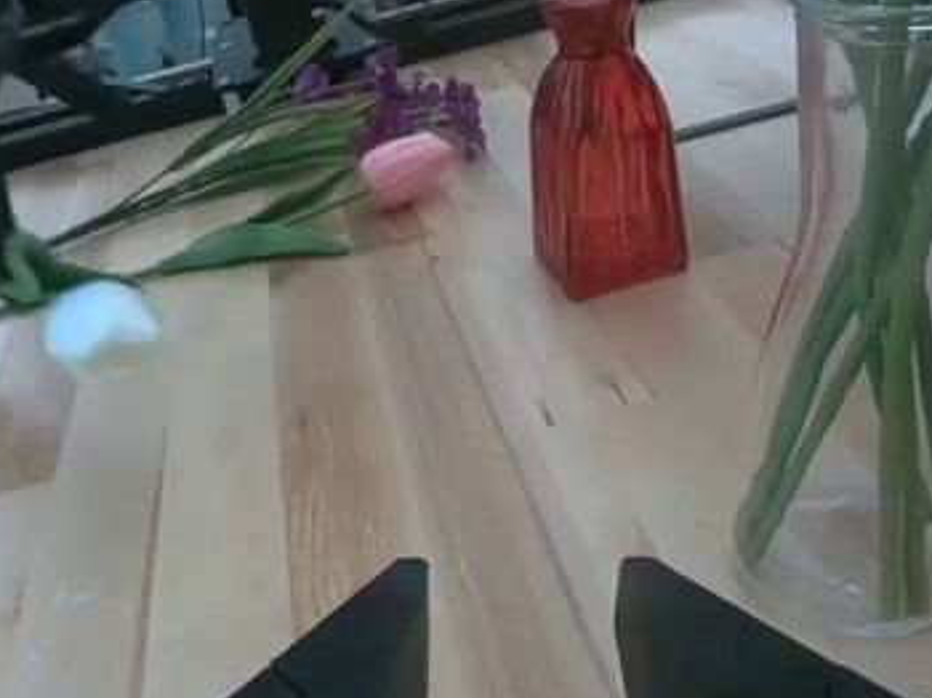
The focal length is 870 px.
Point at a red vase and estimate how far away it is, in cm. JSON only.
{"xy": [613, 139], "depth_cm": 32.2}
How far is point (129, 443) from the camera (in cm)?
33.3
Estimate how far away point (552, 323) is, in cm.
34.0
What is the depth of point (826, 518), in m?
0.217
